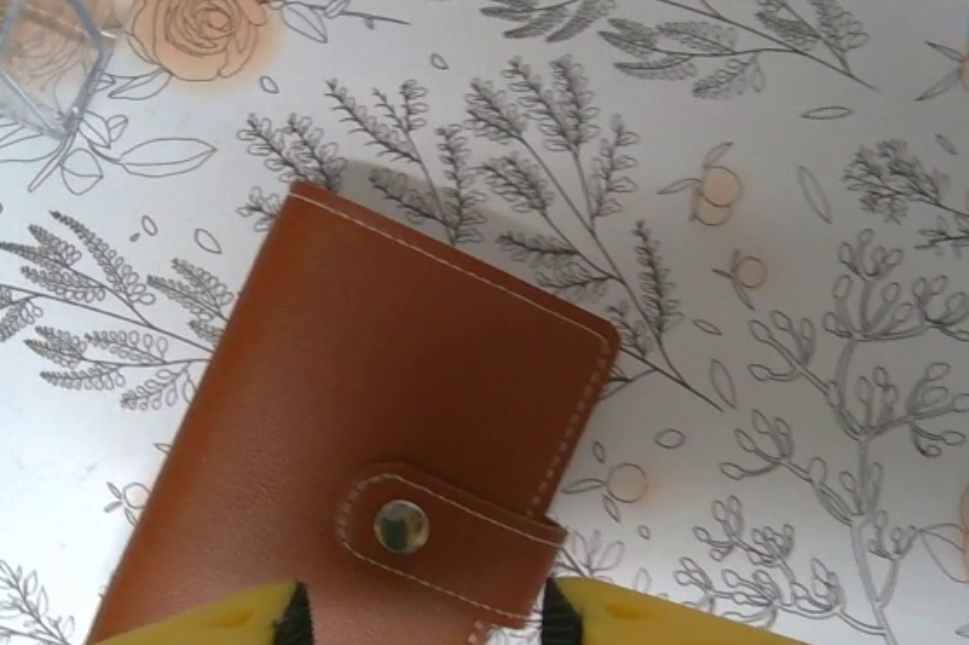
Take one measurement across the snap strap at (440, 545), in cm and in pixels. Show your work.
Actual size ≈ 2.0 cm
Edge pixels: (422, 588), (464, 493)
Size in pixels = √((464 − 422)² + (588 − 493)²) = 104 px
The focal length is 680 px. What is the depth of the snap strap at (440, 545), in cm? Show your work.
Distance = focal length × actual size ÷ size in pixels = 680 × 2.0 ÷ 104 = 13.1 cm
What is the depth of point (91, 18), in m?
0.147
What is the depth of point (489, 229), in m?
0.150
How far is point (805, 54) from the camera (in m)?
0.151
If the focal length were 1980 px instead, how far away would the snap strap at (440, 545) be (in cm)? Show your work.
Distance = focal length × actual size ÷ size in pixels = 1980 × 2.0 ÷ 104 = 38.1 cm
